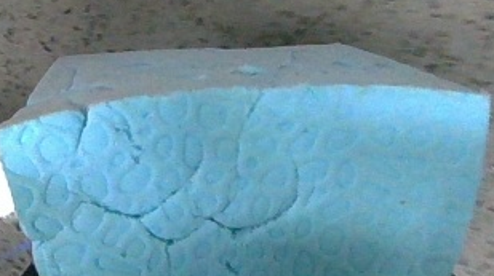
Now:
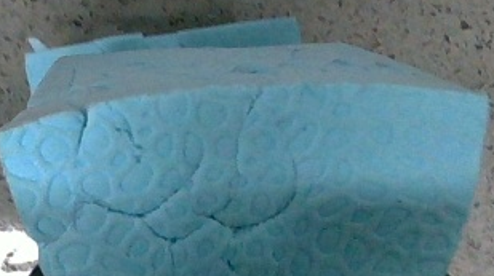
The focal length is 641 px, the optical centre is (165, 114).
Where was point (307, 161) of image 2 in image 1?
moved
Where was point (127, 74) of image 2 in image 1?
moved
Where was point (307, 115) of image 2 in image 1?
moved
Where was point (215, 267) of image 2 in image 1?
moved
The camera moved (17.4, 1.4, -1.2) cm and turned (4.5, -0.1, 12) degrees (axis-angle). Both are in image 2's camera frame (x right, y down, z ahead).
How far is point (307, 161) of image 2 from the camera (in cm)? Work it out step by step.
Match in image 1: it moved, so can't triangulate
Estimated depth ≈ 7.2 cm
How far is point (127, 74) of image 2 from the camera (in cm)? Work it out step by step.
Match in image 1: it moved, so can't triangulate
Estimated depth ≈ 8.6 cm
